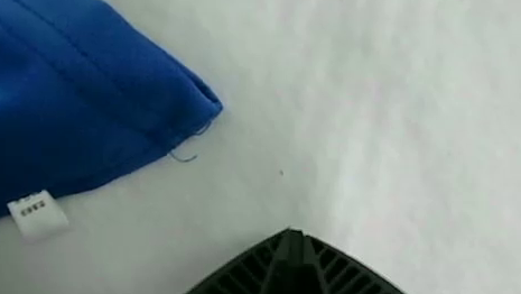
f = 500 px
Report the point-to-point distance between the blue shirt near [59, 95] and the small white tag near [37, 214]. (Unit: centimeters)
Roughly 5 centimeters
